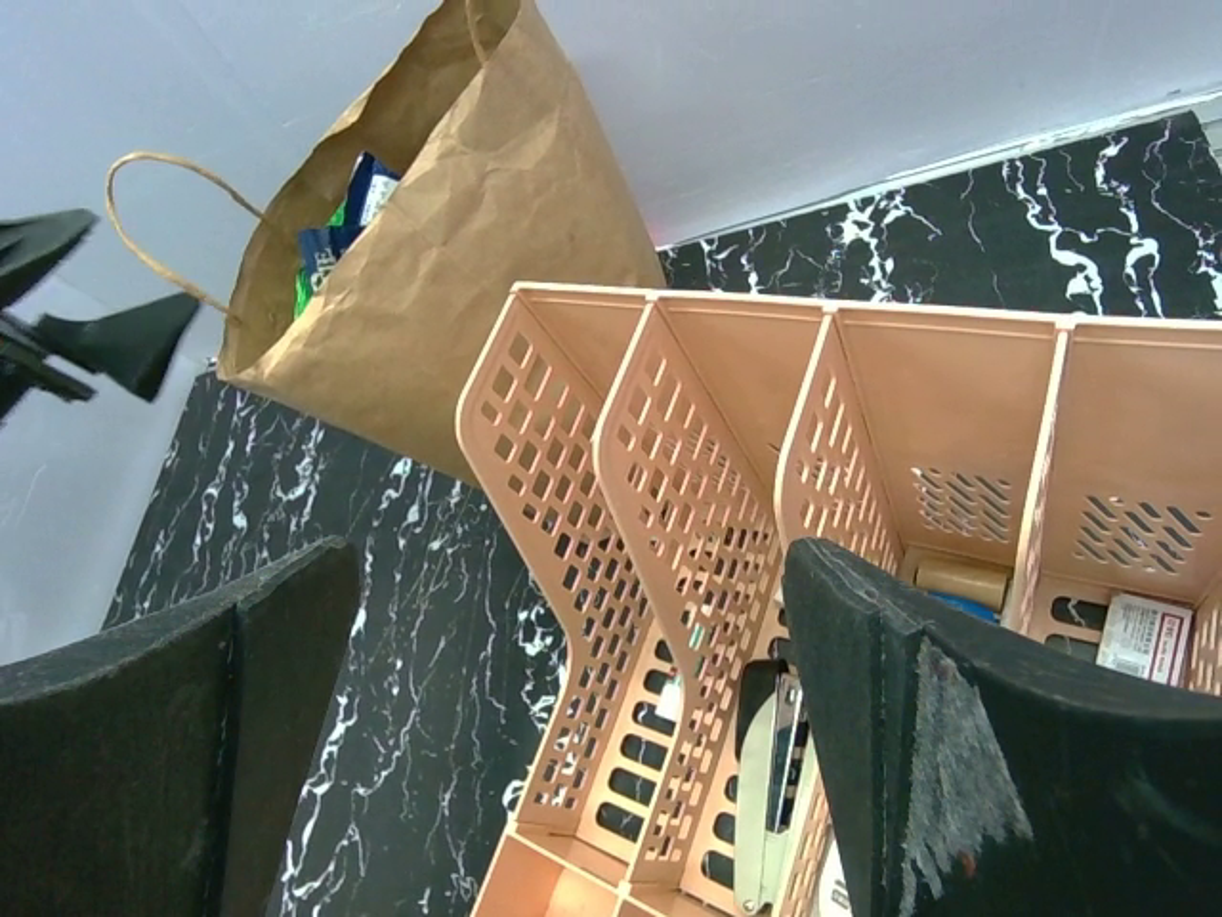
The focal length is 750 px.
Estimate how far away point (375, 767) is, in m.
0.605
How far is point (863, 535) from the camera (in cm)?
39.2
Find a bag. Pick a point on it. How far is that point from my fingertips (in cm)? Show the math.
Where the fingertips would meet: pixel (571, 550), depth ~ 14.9 cm
Bag: pixel (510, 191), depth ~ 43.3 cm
Forward = object depth - fingertip depth = 43.3 - 14.9 = 28.4 cm
Right of the fingertips ~ -5.1 cm
Down from the fingertips ~ -17.5 cm
Straight-line distance = sqrt(forward**2 + right**2 + down**2) = sqrt(28.4**2 + (-5.1)**2 + (-17.5)**2) = 33.7 cm
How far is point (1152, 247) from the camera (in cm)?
52.6
